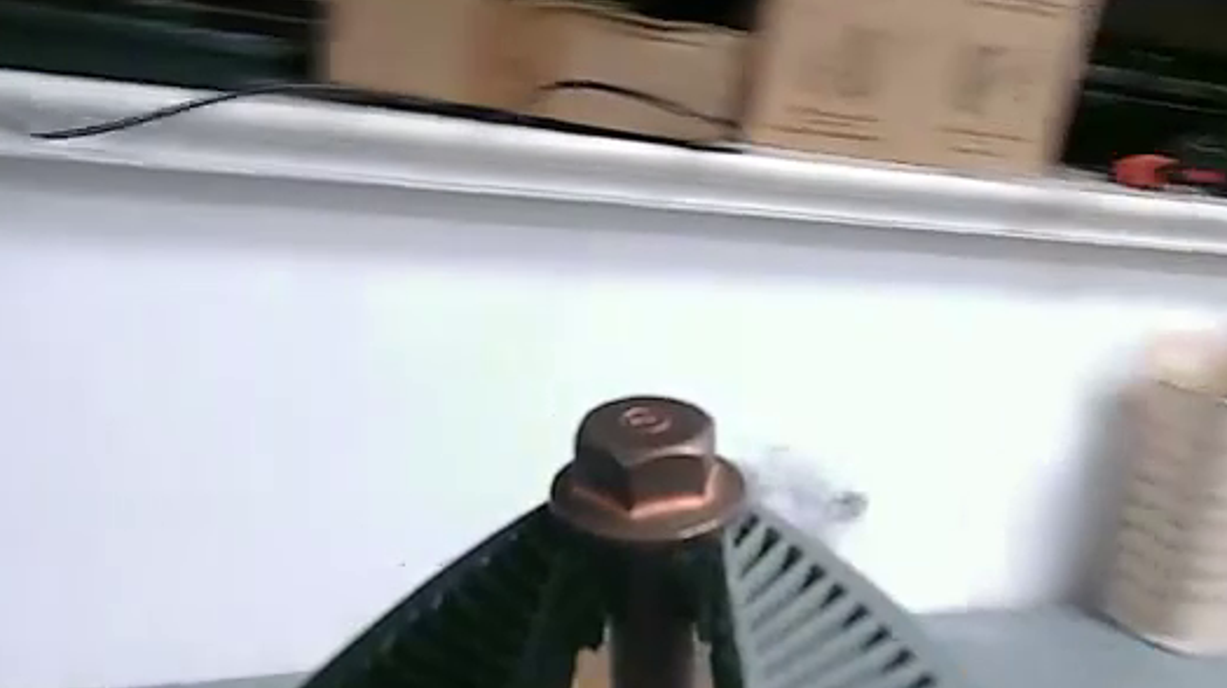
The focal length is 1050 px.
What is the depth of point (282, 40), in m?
0.506
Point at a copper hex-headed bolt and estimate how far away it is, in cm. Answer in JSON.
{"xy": [645, 480], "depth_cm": 11.4}
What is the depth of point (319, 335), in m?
0.470
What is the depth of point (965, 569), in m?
0.642
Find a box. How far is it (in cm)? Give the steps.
Pixel: (403, 36)
Endpoints: (326, 21), (740, 88)
Size in pixels = √((740 - 326)² + (88 - 21)²) = 419 px
Real size ≈ 19.1 cm
Distance from the camera = focal length × real size / size in pixels = 1050 × 19.1 / 419 = 47.9 cm
